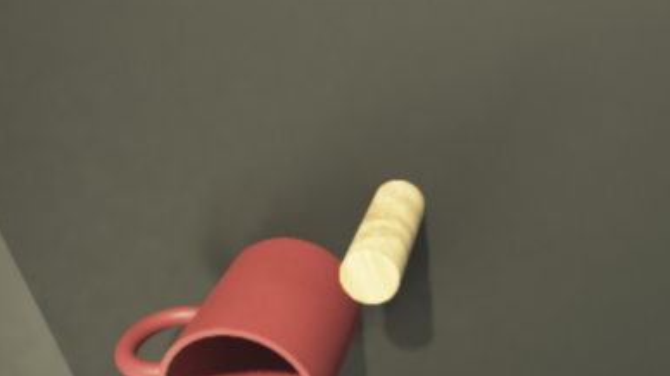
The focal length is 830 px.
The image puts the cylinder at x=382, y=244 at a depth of 347 millimetres.
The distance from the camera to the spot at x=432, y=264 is 421 millimetres.
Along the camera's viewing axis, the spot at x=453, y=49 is 374 millimetres out.
